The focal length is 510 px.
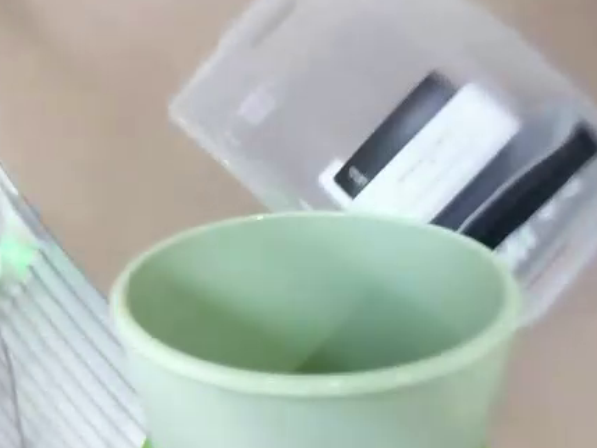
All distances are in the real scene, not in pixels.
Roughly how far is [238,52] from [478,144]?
238mm

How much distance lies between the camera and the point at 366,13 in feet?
1.349

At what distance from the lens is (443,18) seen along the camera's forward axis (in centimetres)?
39.1

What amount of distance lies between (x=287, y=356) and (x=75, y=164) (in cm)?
43.5

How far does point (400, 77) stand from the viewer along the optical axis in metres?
0.398

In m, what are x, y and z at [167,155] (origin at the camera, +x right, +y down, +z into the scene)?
(-0.120, -0.065, 0.456)

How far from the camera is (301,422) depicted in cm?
6.4

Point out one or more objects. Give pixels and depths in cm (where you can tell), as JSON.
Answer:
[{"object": "cup", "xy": [313, 376]}, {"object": "blurred basket", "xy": [259, 41], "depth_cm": 43.8}]

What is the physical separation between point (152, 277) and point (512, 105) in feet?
1.146

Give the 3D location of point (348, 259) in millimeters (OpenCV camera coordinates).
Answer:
(12, 9, 125)

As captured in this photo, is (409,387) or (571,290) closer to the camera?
(409,387)

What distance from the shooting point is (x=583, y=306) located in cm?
34.3

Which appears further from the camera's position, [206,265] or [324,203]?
[324,203]

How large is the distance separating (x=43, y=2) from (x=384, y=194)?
0.487 meters

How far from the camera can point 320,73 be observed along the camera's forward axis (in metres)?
0.419

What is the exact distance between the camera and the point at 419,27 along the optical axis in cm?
39.7

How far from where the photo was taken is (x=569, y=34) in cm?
35.9
